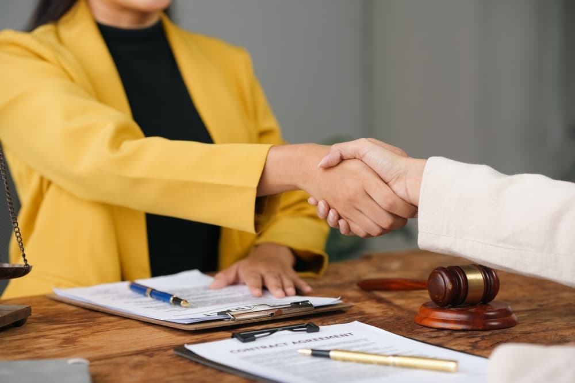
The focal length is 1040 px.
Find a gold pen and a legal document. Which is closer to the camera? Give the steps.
Gold pen: pixel (384, 359), depth ≈ 85.8 cm
Legal document: pixel (183, 290), depth ≈ 118.8 cm
Compare the depths: 85.8 < 118.8
Closer: gold pen
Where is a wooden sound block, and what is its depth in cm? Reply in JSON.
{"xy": [466, 316], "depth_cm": 98.6}
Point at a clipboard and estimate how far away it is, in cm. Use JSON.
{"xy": [232, 314], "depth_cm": 101.0}
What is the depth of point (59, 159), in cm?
129.9
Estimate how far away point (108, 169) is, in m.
1.252
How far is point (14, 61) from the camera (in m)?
1.394
